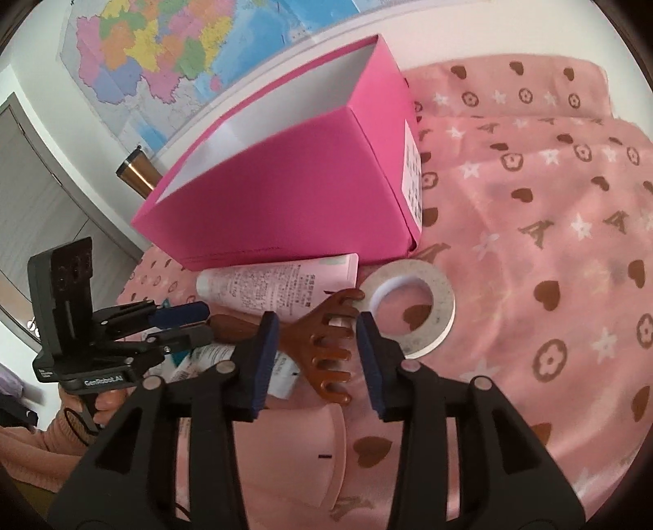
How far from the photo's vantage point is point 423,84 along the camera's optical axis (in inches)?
9.12

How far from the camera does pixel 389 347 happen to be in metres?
0.09

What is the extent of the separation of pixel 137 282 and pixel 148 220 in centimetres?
28.4

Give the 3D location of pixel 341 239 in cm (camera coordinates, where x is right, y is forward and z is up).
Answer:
(1.5, 15.0, 1.0)

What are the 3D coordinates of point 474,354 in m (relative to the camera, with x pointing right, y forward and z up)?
(0.076, 0.097, -0.048)

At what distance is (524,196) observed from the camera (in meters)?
0.12

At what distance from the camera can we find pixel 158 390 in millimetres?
60

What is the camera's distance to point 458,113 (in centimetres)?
22.7

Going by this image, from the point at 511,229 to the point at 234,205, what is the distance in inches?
6.84

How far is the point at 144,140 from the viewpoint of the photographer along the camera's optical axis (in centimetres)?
52.6

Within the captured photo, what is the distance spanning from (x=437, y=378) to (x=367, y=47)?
31.7cm

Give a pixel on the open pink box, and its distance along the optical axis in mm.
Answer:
(286,196), 129 mm

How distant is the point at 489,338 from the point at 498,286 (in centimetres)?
2.9

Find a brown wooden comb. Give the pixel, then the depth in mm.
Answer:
(323, 338), 136 mm

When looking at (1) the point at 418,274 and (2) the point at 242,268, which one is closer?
(1) the point at 418,274

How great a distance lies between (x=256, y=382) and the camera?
72 mm

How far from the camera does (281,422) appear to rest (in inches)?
4.72

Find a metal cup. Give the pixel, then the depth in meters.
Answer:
[135, 175], 0.428 meters

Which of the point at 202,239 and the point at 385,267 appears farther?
the point at 202,239

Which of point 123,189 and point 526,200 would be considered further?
point 123,189

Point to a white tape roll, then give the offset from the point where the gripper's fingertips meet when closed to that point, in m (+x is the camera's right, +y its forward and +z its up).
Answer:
(441, 314), offset (0.062, -0.015, 0.007)
